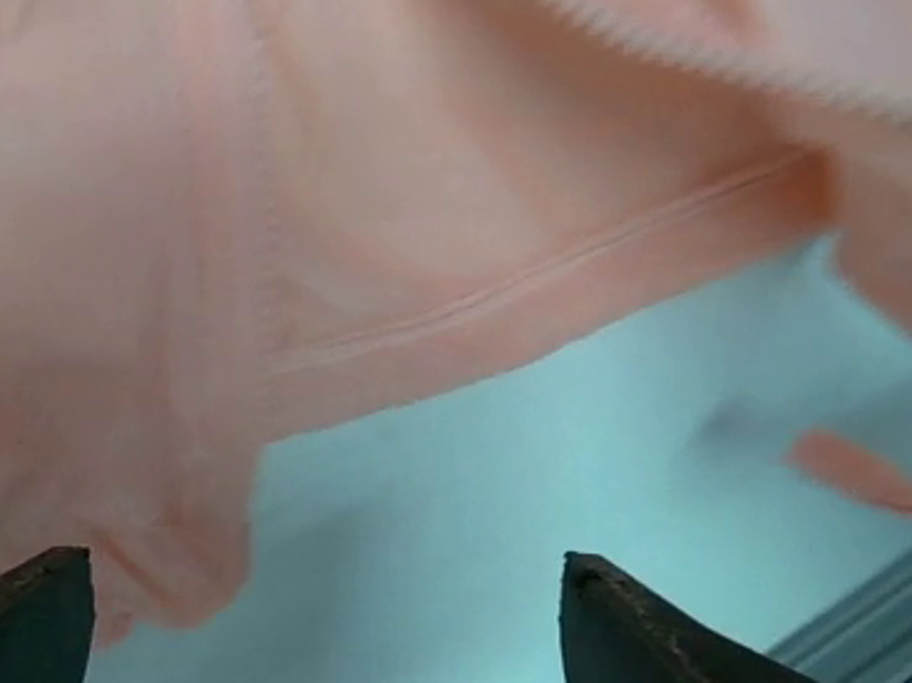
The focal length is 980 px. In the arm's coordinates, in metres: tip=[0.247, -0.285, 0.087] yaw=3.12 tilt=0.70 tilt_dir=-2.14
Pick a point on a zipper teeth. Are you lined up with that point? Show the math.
Zipper teeth: at (570, 6)
Going straight down, the gripper lands at: (213, 462)
Offset right in the image: about 0.067 m
Offset up in the image: about 0.088 m
Image right, in the arm's axes = (cos(yaw), sin(yaw)) = (cos(3.12), sin(3.12)) = (-1.000, 0.022)
Image up, in the arm's axes = (-sin(yaw), cos(yaw)) = (-0.022, -1.000)
Move = offset right * image right + offset up * image up = 0.067 * (-1.000, 0.022) + 0.088 * (-0.022, -1.000) = (-0.069, -0.087) m
New position = tip + move = (0.247, -0.285) + (-0.069, -0.087) = (0.178, -0.372) m
Distance to move = sqrt((-0.069)^2 + (-0.087)^2) = 0.111 m
Lined up (within 0.02 m)? 0.111 >= 0.02, so no
